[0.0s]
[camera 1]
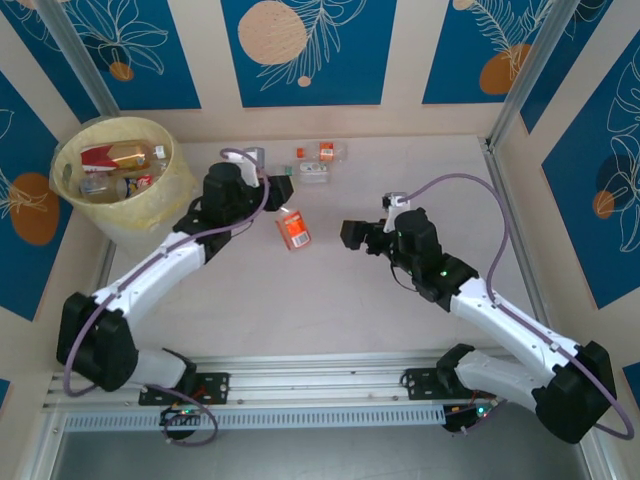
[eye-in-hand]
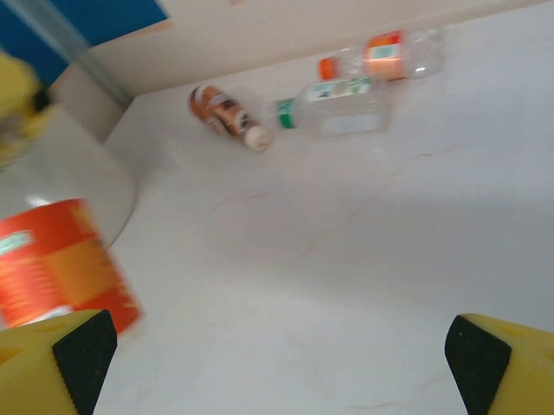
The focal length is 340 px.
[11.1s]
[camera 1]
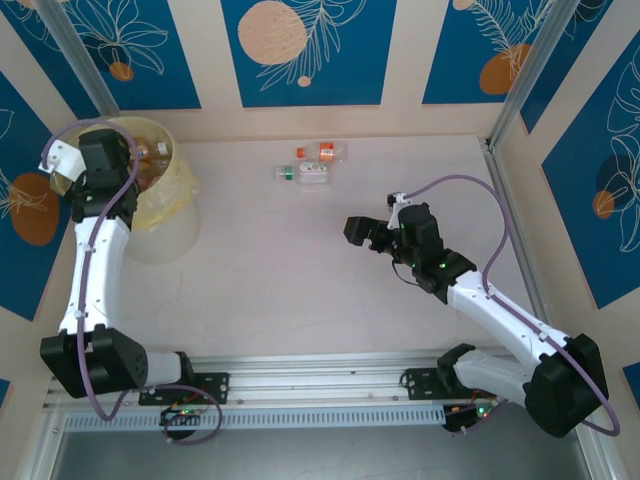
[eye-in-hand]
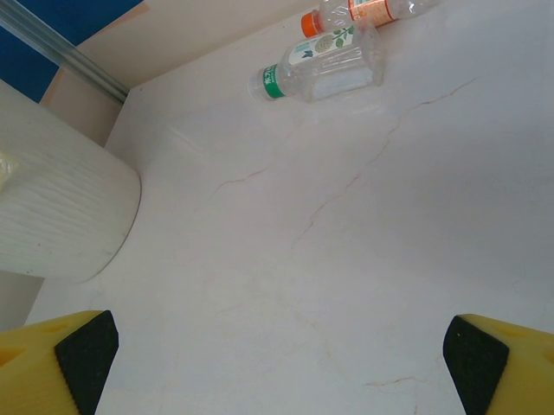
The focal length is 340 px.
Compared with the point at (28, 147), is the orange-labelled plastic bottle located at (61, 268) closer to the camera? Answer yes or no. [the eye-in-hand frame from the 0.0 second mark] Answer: yes
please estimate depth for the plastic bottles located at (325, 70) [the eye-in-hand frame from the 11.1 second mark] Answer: approximately 36.5 centimeters
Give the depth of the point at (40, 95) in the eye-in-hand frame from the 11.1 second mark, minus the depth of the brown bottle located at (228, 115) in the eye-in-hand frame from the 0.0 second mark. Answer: 20.2 centimeters
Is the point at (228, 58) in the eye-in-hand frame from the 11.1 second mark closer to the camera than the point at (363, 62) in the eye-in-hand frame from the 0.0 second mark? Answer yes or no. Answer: no
